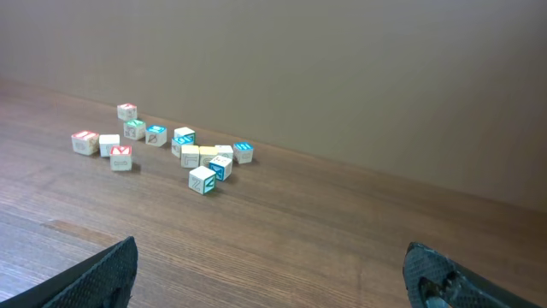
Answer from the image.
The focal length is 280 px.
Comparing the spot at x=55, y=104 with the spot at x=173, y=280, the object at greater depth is the spot at x=55, y=104.
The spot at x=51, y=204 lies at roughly 355 mm from the camera.
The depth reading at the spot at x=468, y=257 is 410 mm.
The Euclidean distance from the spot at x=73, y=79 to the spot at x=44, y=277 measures 594 mm.
